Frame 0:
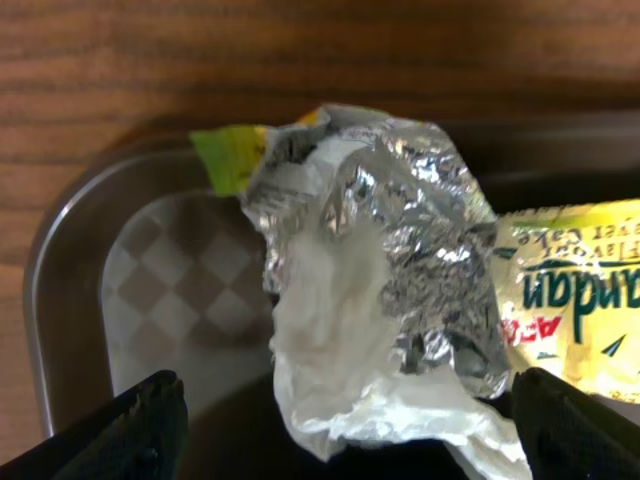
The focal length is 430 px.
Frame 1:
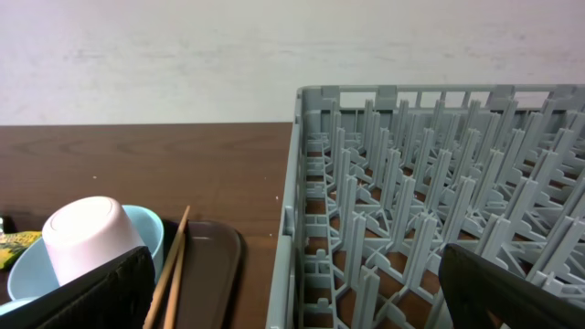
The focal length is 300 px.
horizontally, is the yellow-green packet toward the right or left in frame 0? Right
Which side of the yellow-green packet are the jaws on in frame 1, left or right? Right
